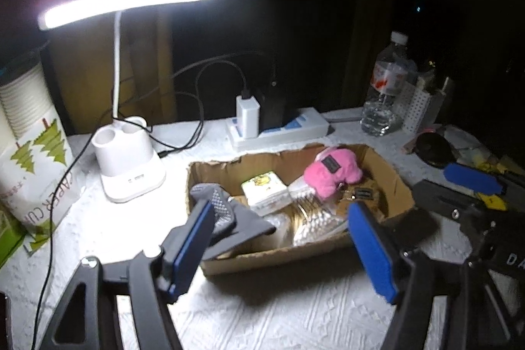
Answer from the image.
To drag the white desk lamp away from the pink plush toy, should I pull it leftward in the picture?
[1] no
[2] yes
-> 2
Seen from the camera, is the motion right or left when the hand shifts sideways from where the pink plush toy is to where the white desk lamp is?
[1] right
[2] left
-> 2
